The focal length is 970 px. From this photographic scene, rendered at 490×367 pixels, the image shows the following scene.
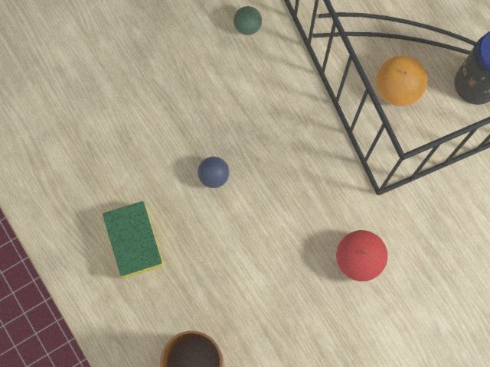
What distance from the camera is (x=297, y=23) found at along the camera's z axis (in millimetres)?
1361

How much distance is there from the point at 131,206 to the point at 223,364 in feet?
0.786

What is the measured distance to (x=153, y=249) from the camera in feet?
4.155

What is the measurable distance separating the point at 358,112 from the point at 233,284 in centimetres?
28.2

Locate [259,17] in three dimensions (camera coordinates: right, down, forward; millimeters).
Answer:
(20, -229, 1337)

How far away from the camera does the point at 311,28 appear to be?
1.286m

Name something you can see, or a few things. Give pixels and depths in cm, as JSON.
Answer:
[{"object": "ball", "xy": [213, 172], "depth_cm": 128.1}]

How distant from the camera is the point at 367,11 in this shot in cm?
137.3

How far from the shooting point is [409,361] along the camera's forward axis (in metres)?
1.271

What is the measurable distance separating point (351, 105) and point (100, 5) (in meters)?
0.381

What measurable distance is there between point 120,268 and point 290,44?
1.291 ft

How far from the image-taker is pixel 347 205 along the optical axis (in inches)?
51.77

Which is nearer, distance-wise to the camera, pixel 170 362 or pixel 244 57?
pixel 170 362

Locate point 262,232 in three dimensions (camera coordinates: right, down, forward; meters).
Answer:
(0.023, 0.066, 1.307)

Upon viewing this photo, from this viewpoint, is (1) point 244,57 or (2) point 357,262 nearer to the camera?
(2) point 357,262

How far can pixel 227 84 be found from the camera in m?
1.351

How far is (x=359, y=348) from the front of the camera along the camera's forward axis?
1.275 m
